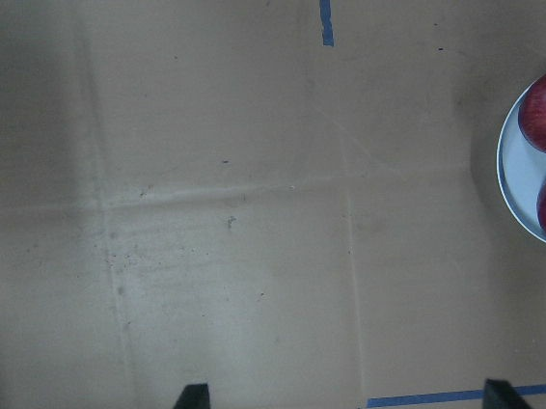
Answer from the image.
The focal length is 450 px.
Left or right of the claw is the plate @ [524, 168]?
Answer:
Right
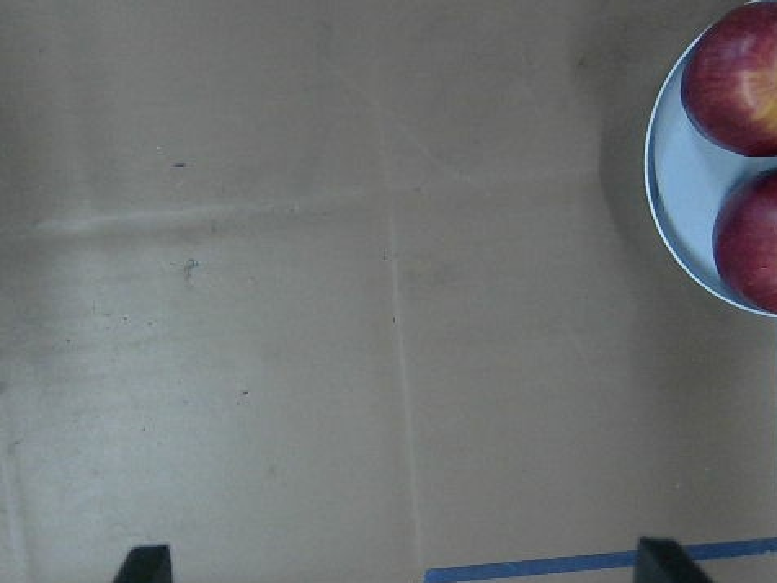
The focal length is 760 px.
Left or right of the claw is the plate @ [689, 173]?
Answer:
Right
